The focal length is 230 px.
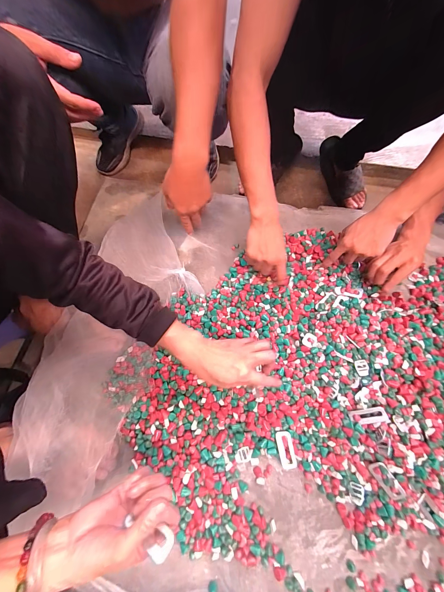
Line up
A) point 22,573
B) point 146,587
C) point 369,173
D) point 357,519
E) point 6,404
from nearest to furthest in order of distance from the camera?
point 22,573
point 146,587
point 357,519
point 6,404
point 369,173

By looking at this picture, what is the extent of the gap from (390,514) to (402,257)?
0.439m

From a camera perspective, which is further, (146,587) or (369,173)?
(369,173)

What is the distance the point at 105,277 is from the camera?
303 mm

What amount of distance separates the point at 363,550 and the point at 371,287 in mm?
457

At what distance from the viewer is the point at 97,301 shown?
0.298 meters

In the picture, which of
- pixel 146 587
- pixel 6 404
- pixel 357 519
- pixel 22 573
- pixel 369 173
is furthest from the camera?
pixel 369 173

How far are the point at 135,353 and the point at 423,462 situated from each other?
527 millimetres

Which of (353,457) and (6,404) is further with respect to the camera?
(6,404)

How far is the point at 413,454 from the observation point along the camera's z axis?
1.217 feet

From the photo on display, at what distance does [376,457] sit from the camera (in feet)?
1.261

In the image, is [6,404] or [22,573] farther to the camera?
[6,404]

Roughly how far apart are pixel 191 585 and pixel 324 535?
0.226 metres

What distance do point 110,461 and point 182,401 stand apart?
6.23 inches

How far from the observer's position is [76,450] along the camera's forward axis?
370 mm

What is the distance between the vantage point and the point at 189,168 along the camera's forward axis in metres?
0.379

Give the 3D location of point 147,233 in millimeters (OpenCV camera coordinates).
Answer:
(-168, -141, 520)

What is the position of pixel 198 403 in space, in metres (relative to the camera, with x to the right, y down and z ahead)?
(-0.043, 0.196, 0.418)

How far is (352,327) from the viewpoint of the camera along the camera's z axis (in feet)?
1.504

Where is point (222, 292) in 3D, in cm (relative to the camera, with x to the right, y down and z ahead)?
(0.1, -0.9, 51.2)

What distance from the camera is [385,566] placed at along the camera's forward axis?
14.29 inches

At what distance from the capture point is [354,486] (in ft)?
1.291

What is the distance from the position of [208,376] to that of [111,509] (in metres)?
0.183
